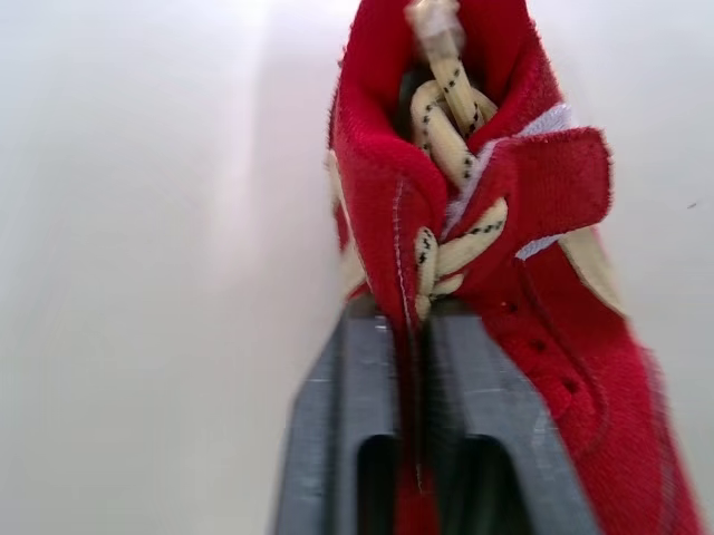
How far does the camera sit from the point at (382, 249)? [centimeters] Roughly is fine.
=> 8
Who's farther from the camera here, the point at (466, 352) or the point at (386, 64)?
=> point at (386, 64)
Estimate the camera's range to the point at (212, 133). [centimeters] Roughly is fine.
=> 13
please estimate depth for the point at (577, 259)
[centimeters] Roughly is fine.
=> 10
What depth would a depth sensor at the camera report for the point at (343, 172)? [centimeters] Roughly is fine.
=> 9
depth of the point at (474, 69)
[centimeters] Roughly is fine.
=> 10
